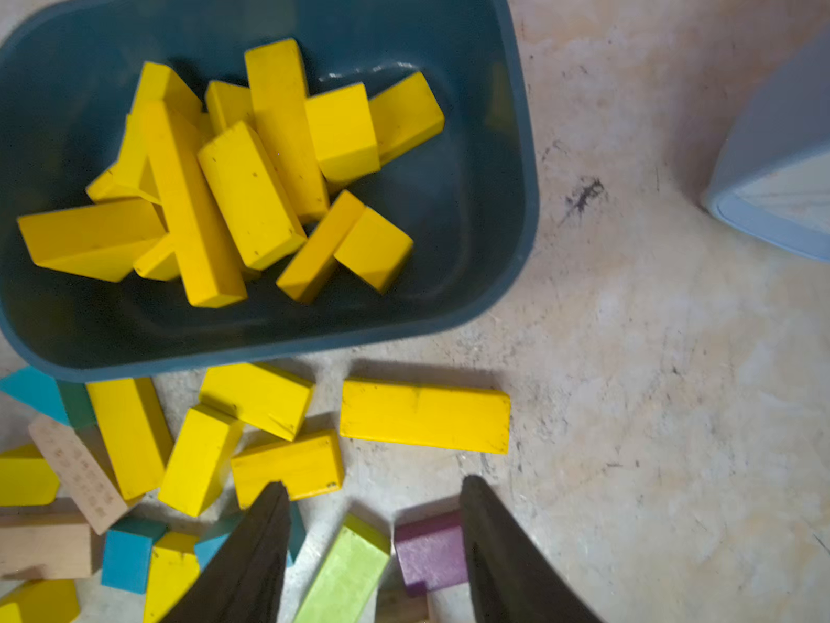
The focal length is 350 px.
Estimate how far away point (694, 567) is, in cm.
19.1
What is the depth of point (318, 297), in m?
0.21
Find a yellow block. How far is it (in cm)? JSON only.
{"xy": [390, 410], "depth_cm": 19.3}
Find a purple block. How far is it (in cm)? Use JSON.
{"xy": [428, 541], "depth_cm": 18.8}
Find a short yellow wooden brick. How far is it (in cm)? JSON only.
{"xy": [197, 469], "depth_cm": 19.0}
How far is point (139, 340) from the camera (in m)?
0.21
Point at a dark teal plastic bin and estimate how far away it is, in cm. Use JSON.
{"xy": [89, 330], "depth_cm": 18.6}
